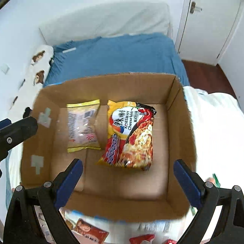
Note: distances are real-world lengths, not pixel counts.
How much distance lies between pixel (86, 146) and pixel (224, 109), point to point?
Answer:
37.7 centimetres
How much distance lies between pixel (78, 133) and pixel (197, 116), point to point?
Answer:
28.9 centimetres
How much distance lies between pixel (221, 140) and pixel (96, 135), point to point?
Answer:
30.8 centimetres
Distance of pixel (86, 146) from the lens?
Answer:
23.9 centimetres
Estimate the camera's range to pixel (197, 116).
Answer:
24.3 centimetres
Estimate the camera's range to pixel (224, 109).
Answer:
23.0 centimetres
